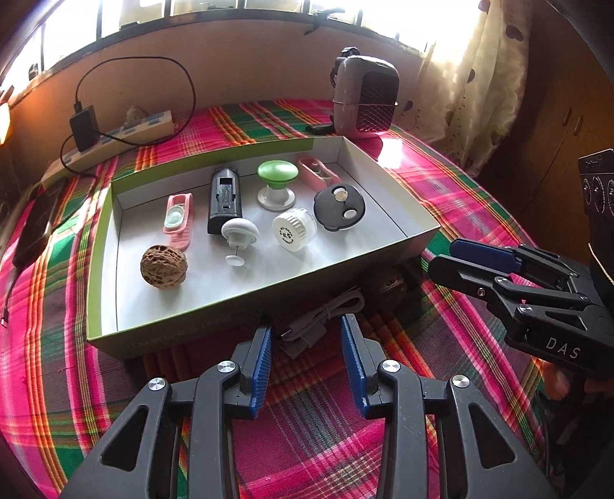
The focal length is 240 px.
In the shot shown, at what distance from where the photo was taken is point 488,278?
0.103 meters

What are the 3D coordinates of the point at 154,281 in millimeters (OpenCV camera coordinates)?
(-91, 12, 120)

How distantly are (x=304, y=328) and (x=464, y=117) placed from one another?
790 mm

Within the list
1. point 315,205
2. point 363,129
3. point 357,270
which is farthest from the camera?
point 363,129

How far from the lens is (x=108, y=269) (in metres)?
0.122

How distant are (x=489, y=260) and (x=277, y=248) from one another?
0.159 metres

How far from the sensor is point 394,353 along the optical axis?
13.3 centimetres

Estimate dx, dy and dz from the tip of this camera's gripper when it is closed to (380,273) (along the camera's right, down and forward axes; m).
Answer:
(0.046, -0.026, 0.013)

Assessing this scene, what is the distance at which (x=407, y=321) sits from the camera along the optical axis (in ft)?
0.484

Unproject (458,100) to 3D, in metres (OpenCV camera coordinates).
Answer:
(0.450, -0.478, 0.476)

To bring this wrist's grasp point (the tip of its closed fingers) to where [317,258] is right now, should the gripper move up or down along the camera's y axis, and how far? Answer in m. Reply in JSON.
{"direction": "up", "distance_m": 0.036}

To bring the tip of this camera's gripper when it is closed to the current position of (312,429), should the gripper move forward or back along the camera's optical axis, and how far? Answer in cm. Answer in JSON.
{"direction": "back", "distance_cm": 3.0}

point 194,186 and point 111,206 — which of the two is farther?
point 194,186

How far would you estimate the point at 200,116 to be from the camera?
1.111ft

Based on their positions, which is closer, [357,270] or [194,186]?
[357,270]

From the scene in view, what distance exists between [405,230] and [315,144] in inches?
4.94

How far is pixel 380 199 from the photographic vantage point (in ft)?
0.701

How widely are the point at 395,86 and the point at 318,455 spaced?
42.5 cm

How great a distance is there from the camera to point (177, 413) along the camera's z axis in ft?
0.203

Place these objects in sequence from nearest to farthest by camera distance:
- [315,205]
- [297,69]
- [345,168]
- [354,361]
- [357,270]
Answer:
[354,361] → [357,270] → [315,205] → [345,168] → [297,69]

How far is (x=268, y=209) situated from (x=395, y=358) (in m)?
0.149

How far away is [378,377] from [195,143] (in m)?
0.321

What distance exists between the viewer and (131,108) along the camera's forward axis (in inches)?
9.77

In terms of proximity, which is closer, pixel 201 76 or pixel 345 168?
pixel 345 168

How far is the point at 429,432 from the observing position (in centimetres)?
10.1

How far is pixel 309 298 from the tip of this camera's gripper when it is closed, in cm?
1.6

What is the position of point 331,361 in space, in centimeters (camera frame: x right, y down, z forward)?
(1.4, 5.7, 12.6)
